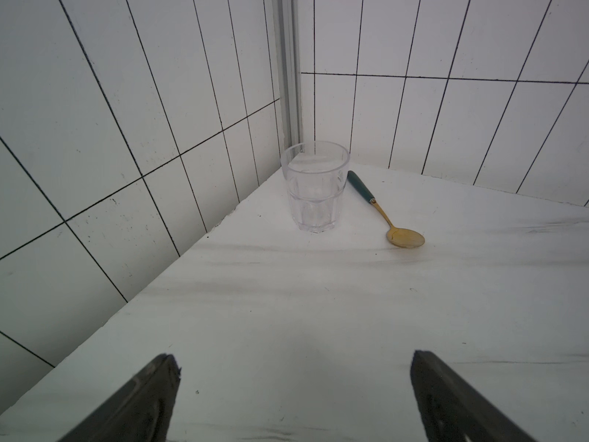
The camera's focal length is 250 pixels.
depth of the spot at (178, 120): 0.32 m.
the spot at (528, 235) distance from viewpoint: 0.31 m.
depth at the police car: Not in the image.
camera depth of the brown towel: Not in the image.
